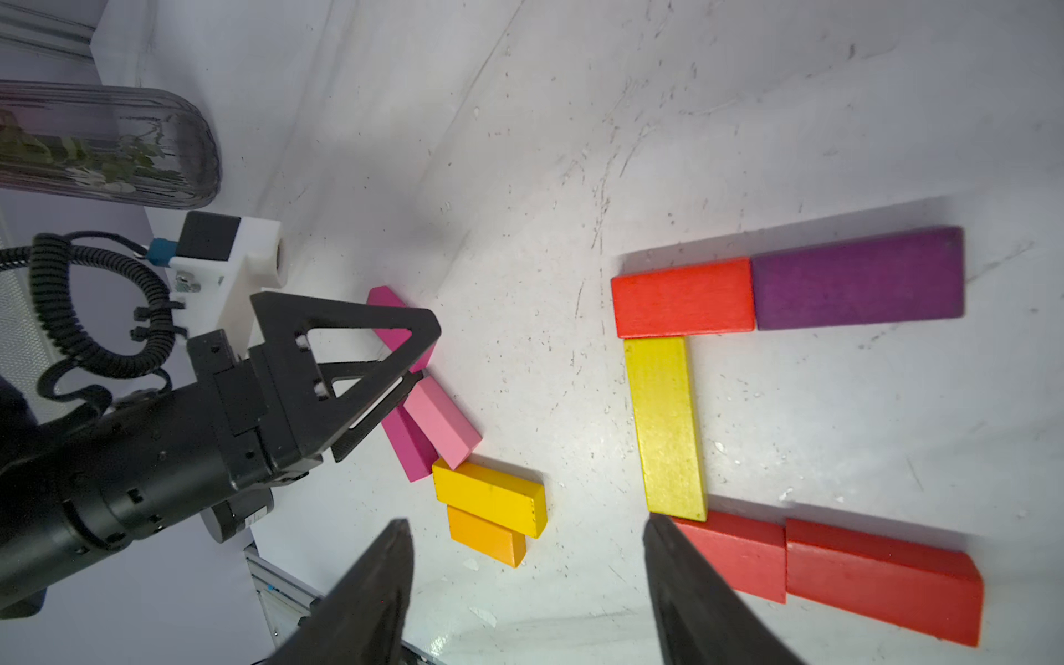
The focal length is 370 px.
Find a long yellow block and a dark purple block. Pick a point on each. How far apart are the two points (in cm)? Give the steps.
Long yellow block: pixel (667, 429), depth ≈ 18.5 cm
Dark purple block: pixel (857, 280), depth ≈ 13.6 cm
Difference across the image ≈ 8.1 cm
Depth difference = 18.5 - 13.6 = 4.9 cm
Total distance = √(difference across the image² + depth difference²) = √(8.1² + 4.9²) = 9.5 cm
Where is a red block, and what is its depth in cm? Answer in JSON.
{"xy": [683, 297], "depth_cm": 16.8}
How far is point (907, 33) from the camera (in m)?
0.126
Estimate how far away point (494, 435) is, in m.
0.267
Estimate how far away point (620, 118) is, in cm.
17.7
